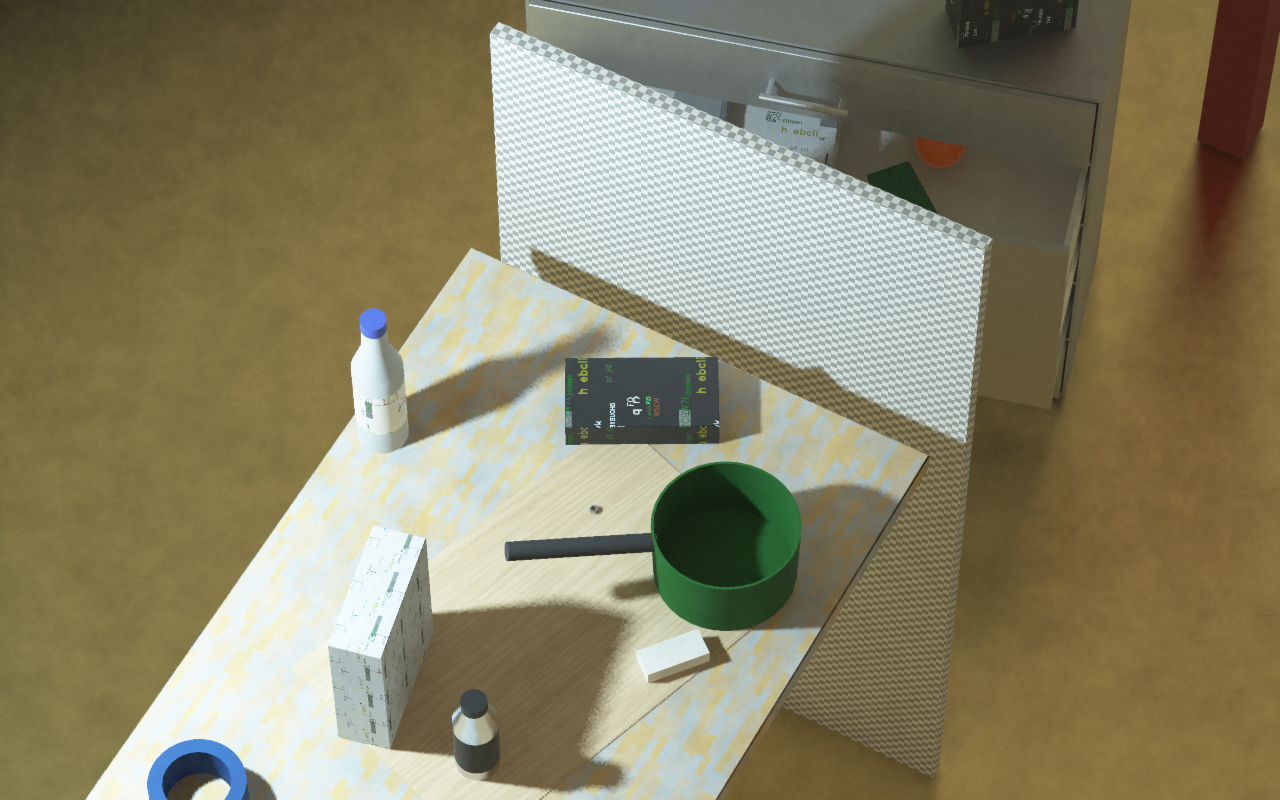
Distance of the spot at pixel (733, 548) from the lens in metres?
5.4 m.
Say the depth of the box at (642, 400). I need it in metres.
5.5 m.
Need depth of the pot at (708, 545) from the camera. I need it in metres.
5.4 m.
